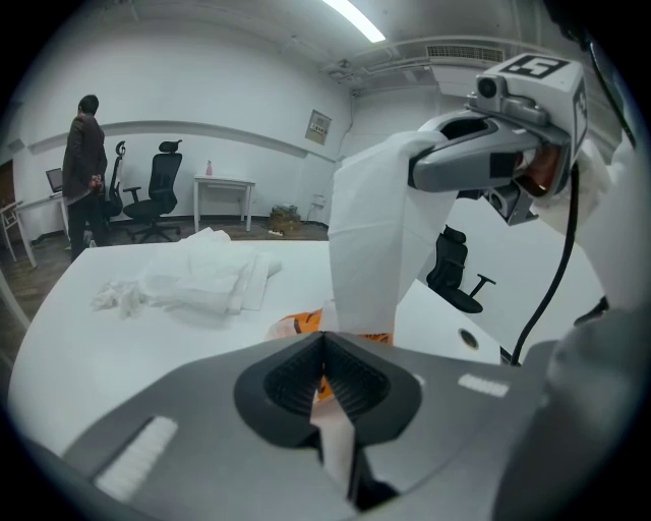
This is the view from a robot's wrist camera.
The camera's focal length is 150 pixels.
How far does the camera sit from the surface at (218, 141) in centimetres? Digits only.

146

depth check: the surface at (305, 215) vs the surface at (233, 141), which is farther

surface at (305, 215)

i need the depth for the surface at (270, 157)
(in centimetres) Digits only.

195

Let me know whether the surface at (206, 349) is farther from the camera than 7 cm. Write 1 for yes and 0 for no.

1

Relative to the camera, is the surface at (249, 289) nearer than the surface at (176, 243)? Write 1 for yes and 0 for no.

1

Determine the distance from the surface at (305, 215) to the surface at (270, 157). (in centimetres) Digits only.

122

